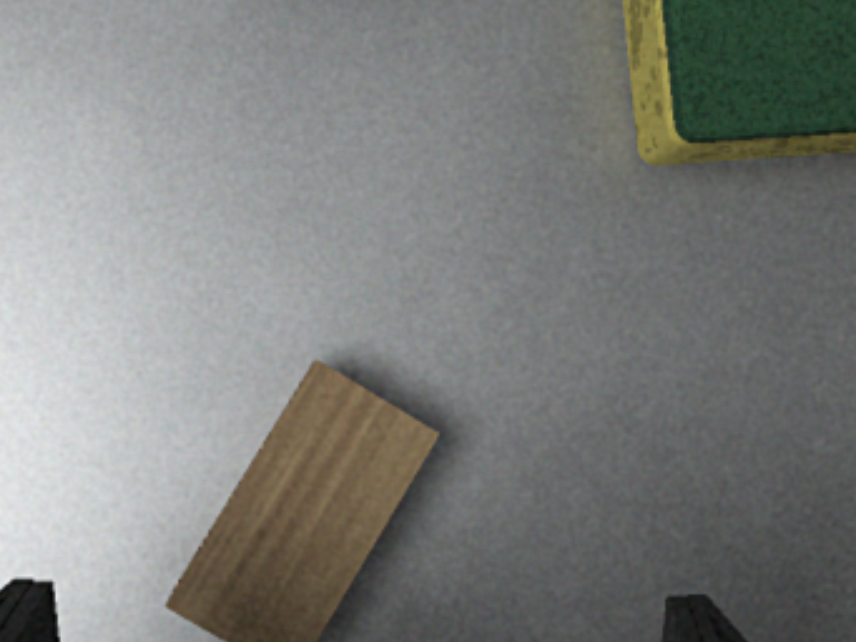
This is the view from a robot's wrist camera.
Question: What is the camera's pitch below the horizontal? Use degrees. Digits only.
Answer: 81

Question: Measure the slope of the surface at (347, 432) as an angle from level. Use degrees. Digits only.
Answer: 0

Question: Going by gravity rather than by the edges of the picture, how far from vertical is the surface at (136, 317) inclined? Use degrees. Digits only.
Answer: 90

